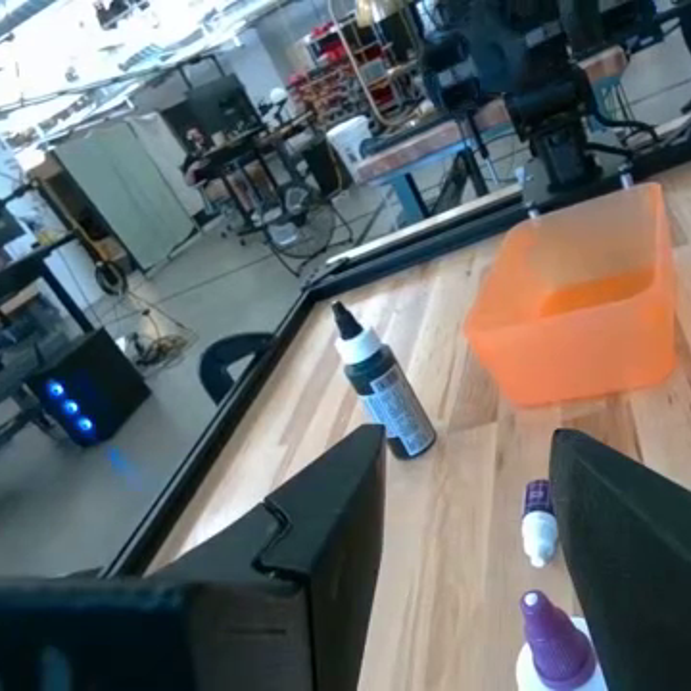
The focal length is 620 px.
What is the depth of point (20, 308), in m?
3.464
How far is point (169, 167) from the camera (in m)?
4.969
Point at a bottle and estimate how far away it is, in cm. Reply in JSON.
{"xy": [373, 371], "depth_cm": 40.7}
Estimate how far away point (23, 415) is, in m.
3.466
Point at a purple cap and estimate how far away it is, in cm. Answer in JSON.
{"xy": [565, 661], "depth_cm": 14.3}
